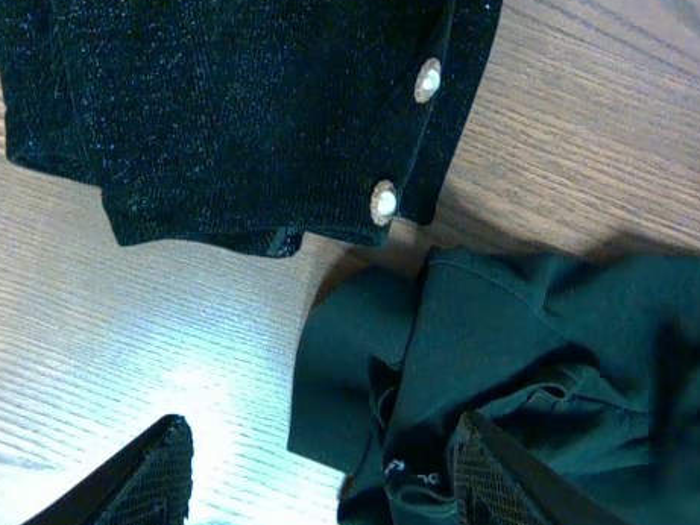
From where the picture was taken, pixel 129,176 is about 26.6 centimeters away.
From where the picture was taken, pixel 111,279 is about 30.7 centimeters away.
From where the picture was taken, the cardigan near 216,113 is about 26.8 centimeters away.
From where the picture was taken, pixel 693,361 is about 32.3 centimeters away.
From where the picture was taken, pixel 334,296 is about 29.3 centimeters away.
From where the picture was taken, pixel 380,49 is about 26.0 centimeters away.
